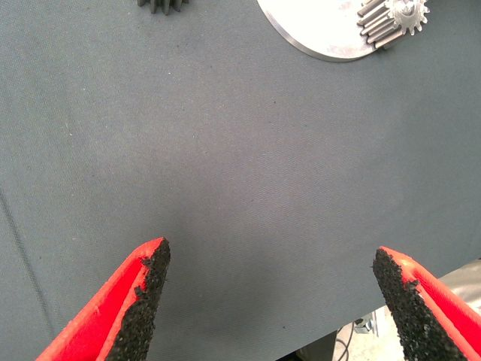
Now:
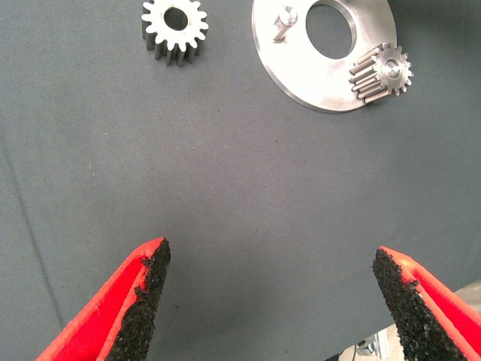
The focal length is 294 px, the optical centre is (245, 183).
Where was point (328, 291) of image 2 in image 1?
[328, 265]
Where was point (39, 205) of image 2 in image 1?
[10, 168]
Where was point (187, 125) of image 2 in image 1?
[175, 82]
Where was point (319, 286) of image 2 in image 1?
[320, 259]
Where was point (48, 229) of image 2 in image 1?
[21, 194]
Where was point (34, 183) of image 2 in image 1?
[4, 143]
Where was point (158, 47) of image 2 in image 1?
out of view
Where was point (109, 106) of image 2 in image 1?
[86, 58]
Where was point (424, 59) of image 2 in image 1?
out of view
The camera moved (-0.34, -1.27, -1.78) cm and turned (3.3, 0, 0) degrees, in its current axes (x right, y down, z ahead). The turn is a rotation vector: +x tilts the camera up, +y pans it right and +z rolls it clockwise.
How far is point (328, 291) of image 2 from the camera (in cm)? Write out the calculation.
Same point in image 1: (328, 265)
Lens distortion: small
With the camera's turn undone = (328, 265) rotated by (-3.3, 0, 0) degrees = (329, 284)
Disparity in y = 284 − 291 = -7 px, too small to triangulate
Depth by eye ≈ 24.0 cm
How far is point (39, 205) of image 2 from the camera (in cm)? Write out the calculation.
Same point in image 1: (10, 168)
Lens distortion: small
With the camera's turn undone = (10, 168) rotated by (-3.3, 0, 0) degrees = (10, 185)
Disparity in x = 10 − 39 = -29 px
Pixels from centre = 10 − 245 = -235 px
Depth = (focal length × move right − pixels from centre × move ahead) ÷ disparity = (294 × (-0.34) − (-235) × (-1.78)) ÷ (-29) = (-99.96 − 418.3) ÷ (-29) = -518.26 ÷ (-29) = 17.9 cm
